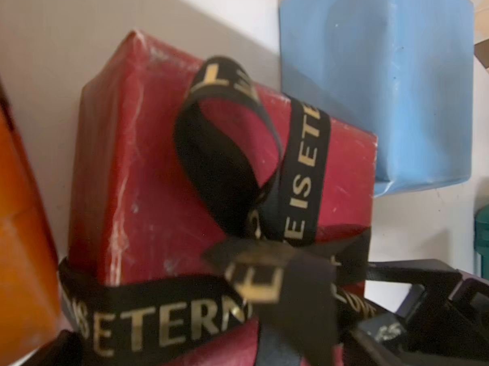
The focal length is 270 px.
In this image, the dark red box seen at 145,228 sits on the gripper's left.
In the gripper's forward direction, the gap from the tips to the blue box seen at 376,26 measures 116 millimetres.
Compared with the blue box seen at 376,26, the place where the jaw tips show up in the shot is lower.
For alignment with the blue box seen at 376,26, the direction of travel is right.
